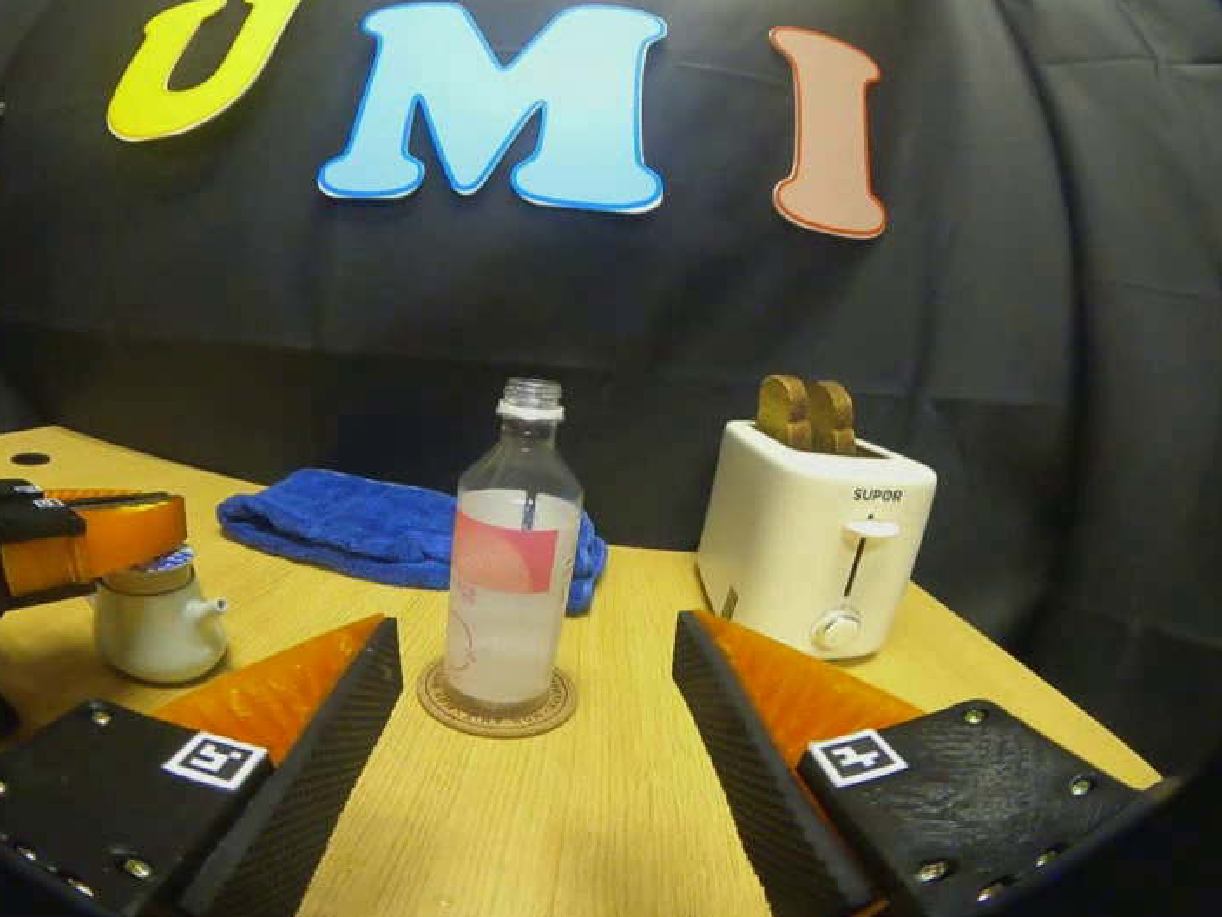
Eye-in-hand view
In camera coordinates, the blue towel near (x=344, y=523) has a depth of 42.5 centimeters.
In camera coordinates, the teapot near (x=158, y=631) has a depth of 20.5 centimeters.
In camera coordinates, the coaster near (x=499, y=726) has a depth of 23.6 centimeters.
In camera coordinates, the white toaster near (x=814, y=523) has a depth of 28.7 centimeters.
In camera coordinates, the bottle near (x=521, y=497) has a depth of 22.4 centimeters.
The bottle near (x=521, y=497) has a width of 5.3 centimeters.
